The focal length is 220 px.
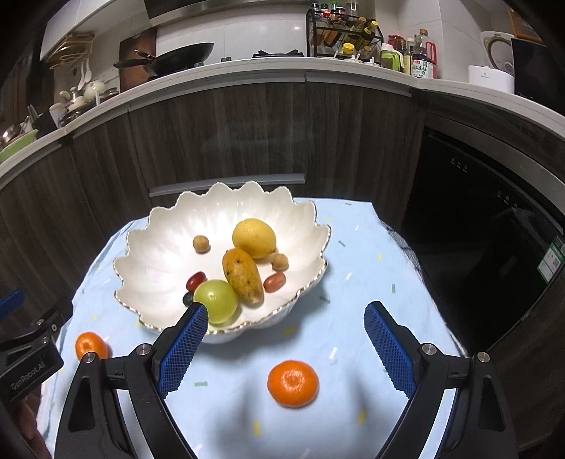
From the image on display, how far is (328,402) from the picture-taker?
161 mm

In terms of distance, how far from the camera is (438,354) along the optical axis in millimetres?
61

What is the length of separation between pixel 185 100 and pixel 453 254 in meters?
0.923

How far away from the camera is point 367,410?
0.488 ft

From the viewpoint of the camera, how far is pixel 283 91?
51.8 cm

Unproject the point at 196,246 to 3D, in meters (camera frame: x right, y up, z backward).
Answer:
(-0.136, -0.005, -0.310)

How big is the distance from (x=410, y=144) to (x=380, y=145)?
0.404ft

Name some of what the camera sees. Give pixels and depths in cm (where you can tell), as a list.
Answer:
- white scalloped bowl (159,247): 29.8 cm
- lemon (254,238): 27.6 cm
- green apple (215,301): 20.7 cm
- mango (243,272): 23.3 cm
- black appliance (477,212)

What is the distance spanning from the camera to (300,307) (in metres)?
0.252

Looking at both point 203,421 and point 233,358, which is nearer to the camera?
point 203,421

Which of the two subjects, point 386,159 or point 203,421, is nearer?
point 203,421

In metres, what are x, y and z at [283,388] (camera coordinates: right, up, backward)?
(-0.003, -0.121, -0.153)

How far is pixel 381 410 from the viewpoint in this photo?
146 mm

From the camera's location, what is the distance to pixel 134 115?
1.636 ft

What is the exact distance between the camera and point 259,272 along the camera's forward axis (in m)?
0.291

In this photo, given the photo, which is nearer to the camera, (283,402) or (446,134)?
(283,402)

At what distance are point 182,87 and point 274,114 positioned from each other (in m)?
0.305

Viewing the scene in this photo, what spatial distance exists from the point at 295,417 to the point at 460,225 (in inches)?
23.75
